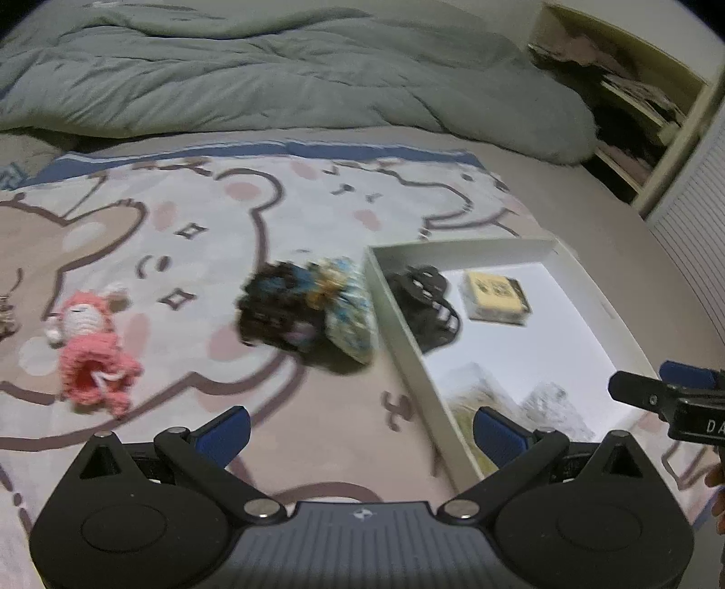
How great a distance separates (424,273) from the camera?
31.8 cm

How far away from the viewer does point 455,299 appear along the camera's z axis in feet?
1.227

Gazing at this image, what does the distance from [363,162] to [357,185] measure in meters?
0.082

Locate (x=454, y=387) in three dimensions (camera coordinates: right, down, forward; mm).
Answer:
(87, 54, 305)

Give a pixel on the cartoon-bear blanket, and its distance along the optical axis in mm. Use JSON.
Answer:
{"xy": [190, 236], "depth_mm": 339}

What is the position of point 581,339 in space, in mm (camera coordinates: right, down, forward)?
(300, 12, 390)

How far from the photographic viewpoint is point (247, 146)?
48.2 cm

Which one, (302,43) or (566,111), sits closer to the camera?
(302,43)

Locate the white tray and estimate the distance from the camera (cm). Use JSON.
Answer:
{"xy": [408, 344], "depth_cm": 27.5}

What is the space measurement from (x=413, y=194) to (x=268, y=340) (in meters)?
0.336

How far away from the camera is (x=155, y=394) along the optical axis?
23.3 cm

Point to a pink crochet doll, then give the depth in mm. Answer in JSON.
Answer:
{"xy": [92, 354], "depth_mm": 189}

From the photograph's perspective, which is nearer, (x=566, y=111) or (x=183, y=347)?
(x=183, y=347)

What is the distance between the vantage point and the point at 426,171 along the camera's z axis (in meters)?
0.533

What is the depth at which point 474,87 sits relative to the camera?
2.489ft

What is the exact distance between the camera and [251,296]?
266 mm

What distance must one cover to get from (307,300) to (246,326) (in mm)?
68

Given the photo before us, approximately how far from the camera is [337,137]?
586 millimetres

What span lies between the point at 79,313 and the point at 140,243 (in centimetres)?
13.9

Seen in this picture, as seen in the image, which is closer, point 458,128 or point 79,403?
point 79,403
